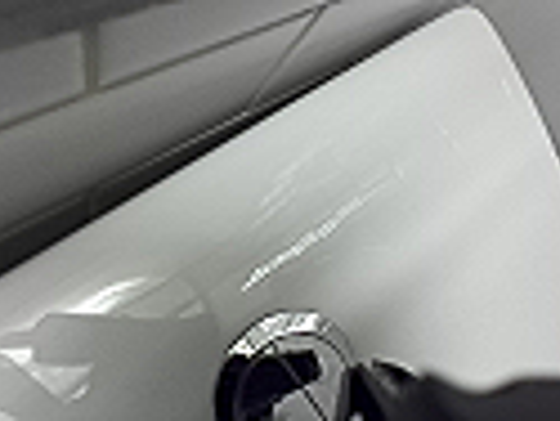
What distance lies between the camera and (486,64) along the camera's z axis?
25.3 centimetres

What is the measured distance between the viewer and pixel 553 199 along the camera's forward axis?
9.73 inches

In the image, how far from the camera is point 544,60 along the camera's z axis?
274 millimetres

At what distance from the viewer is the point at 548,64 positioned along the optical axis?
272mm
